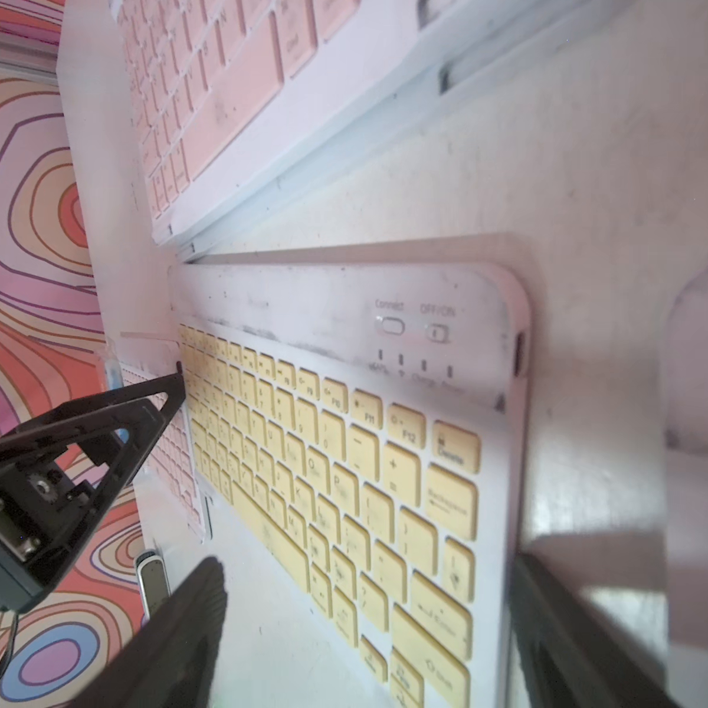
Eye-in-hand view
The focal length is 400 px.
The approach depth from the fingertips to the white keyboard at column 354, row 372 is about 5.3 centimetres.
Relative to where the gripper currently aims, the white keyboard at column 354, row 372 lies 0.5 centimetres left and 2.4 centimetres up.
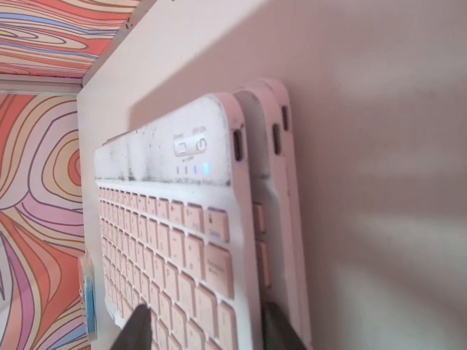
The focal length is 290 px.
The approach depth from the fingertips to the white keyboard at column 179, row 261 is about 4.1 centimetres.
Relative to where the gripper currently aims, the port at column 237, row 132 lies 1.0 centimetres right and 4.8 centimetres up.
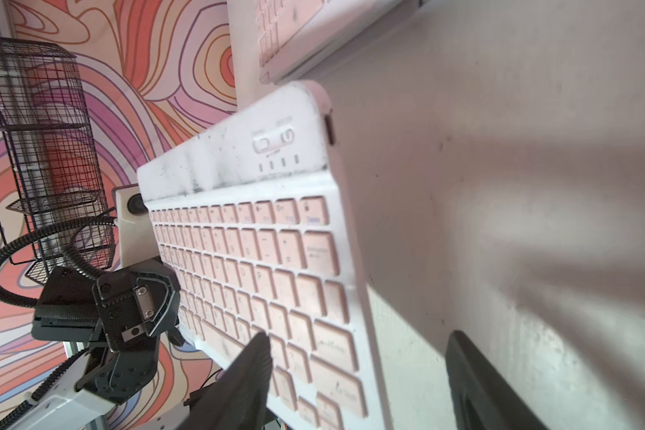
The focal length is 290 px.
The approach depth from the fingertips to the white keyboard at column 255, row 241 is about 4.1 centimetres.
Relative to where the gripper currently aims, the white keyboard at column 255, row 241 lies 4.6 centimetres left and 1.0 centimetres up.
